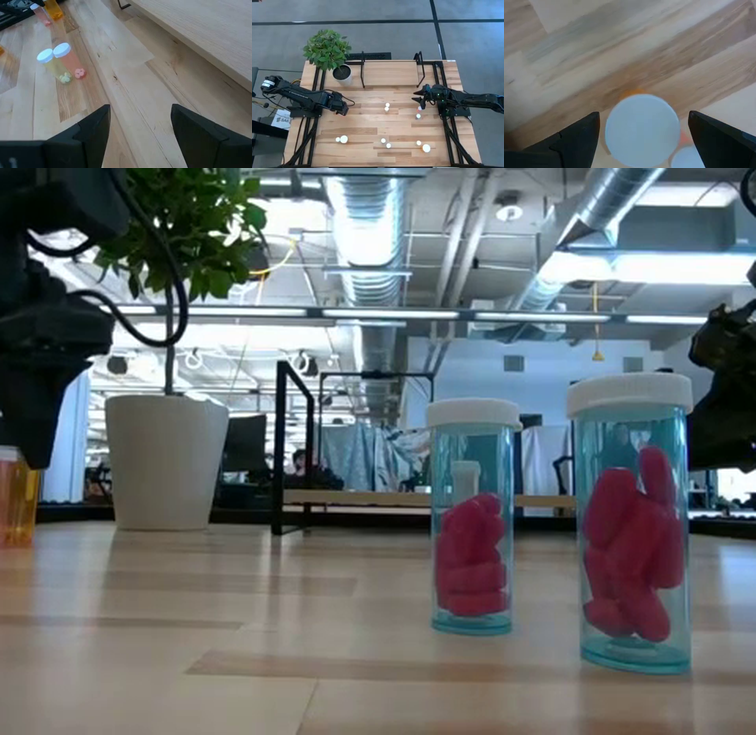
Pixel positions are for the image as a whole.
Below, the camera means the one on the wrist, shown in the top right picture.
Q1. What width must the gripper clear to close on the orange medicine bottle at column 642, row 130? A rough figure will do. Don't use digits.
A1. Four centimetres.

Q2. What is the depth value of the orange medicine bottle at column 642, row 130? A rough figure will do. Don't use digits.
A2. Nine centimetres.

